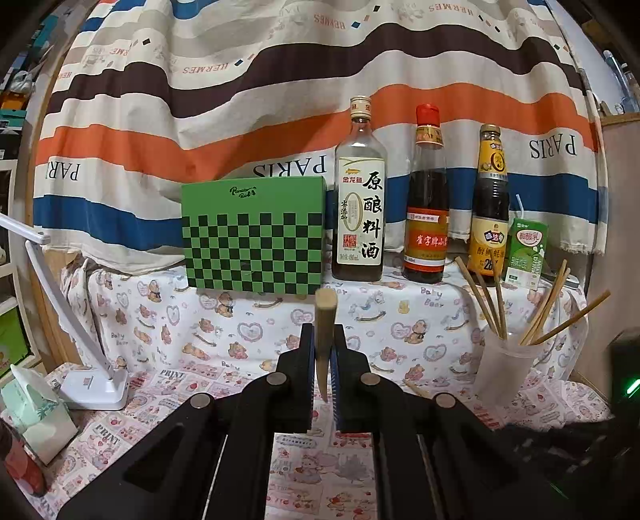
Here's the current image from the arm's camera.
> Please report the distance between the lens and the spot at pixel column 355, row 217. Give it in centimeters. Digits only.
30.7
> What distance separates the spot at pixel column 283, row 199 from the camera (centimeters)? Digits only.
25.4
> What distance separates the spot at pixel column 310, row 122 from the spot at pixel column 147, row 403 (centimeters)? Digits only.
48.9
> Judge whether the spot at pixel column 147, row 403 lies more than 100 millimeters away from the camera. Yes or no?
yes
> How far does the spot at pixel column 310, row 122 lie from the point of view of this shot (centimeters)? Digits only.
34.5
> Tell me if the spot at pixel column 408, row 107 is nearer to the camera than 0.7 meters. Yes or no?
yes
